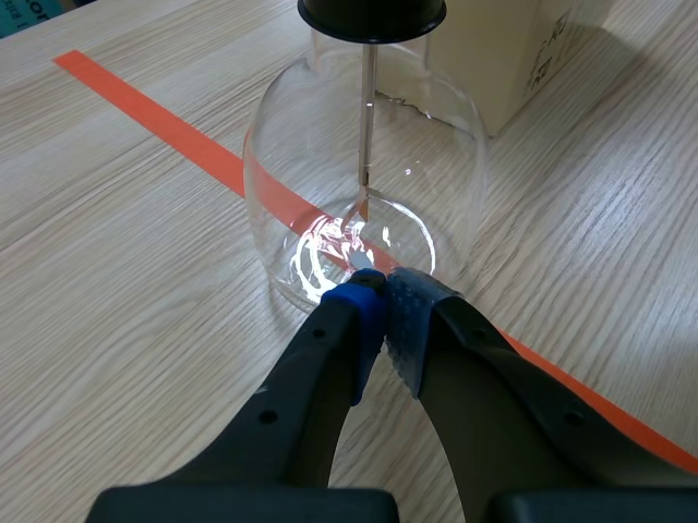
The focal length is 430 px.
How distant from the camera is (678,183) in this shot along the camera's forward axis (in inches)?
9.17

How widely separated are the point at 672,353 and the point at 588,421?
0.493ft

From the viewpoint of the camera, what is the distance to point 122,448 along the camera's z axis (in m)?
0.162

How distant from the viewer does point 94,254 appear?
0.699ft

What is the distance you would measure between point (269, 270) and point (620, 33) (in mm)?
324

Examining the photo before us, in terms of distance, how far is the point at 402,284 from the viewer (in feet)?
0.381

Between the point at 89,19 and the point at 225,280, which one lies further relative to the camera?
the point at 89,19

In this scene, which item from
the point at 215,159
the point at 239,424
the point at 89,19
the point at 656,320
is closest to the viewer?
the point at 239,424

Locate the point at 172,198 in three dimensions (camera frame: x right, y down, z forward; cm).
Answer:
(-9.8, -3.9, 23.3)

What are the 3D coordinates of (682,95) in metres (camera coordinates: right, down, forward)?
(0.214, -0.114, 0.276)

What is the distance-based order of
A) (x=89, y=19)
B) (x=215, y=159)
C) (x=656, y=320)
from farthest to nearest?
(x=89, y=19), (x=215, y=159), (x=656, y=320)

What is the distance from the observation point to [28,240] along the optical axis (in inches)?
8.61

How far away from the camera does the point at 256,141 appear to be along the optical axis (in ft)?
0.473

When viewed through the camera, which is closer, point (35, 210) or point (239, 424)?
point (239, 424)

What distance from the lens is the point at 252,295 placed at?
19.8 cm

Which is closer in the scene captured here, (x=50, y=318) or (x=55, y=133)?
(x=50, y=318)

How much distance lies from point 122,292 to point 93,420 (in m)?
0.059

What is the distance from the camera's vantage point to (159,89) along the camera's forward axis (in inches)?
11.36

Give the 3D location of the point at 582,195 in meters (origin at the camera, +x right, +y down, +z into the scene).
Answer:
(0.124, -0.041, 0.229)

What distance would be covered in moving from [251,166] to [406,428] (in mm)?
113

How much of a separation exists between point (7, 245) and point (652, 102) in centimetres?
38.5

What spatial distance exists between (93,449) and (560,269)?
0.701ft

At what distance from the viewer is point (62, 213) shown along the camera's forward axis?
9.00 inches
